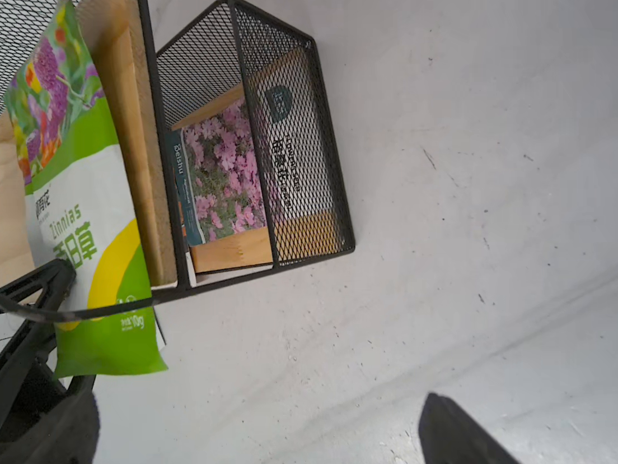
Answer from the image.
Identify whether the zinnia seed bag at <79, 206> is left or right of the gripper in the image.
Left.
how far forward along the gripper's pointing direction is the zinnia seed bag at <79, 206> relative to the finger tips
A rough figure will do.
Around 10 cm.
